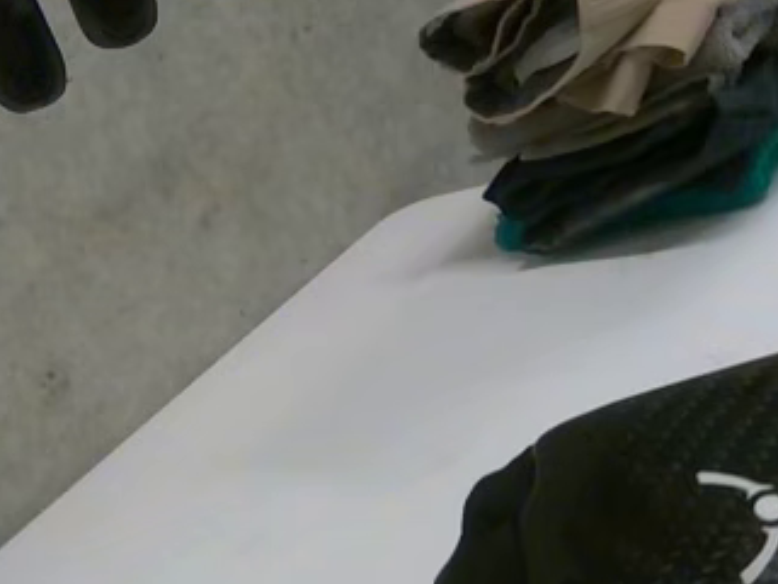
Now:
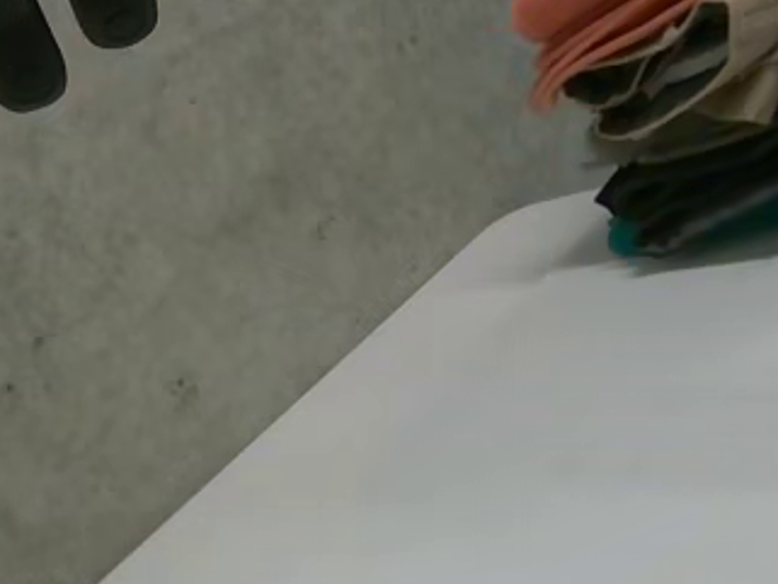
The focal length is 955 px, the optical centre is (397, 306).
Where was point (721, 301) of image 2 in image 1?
[600, 296]
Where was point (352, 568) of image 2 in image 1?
[217, 567]
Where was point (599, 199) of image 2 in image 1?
[487, 196]
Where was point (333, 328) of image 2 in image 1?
[217, 320]
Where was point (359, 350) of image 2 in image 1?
[244, 343]
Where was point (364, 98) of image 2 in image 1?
[254, 85]
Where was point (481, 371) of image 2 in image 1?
[362, 365]
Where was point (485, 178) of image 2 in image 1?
[379, 171]
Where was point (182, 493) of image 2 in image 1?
[50, 490]
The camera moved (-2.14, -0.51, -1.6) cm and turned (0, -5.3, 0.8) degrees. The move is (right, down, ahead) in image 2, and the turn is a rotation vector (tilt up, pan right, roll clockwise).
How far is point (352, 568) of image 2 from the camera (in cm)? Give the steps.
In image 1: (217, 567)
Lens distortion: small
Corrected for the turn = (217, 567) rotated by (0, 5.3, -0.8) degrees = (311, 566)
Parallax in x = 311 - 352 = -41 px
Pixels from centre = 311 - 397 = -86 px
Depth = (focal length * move right - pixels from centre * move ahead) / parallax = (955 * (-2.14) - (-86) * (-1.6)) / (-41) = (-2043.7 - 137.6) / (-41) = -2181.3 / (-41) = 53.2 cm
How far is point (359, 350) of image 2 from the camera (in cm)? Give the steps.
In image 1: (244, 343)
Lens distortion: small
Corrected for the turn = (244, 343) rotated by (0, 5.3, -0.8) degrees = (334, 344)
Parallax in x = 334 - 359 = -25 px
Pixels from centre = 334 - 397 = -63 px
Depth = (focal length * move right - pixels from centre * move ahead) / parallax = (955 * (-2.14) - (-63) * (-1.6)) / (-25) = (-2043.7 - 100.8) / (-25) = -2144.5 / (-25) = 85.8 cm
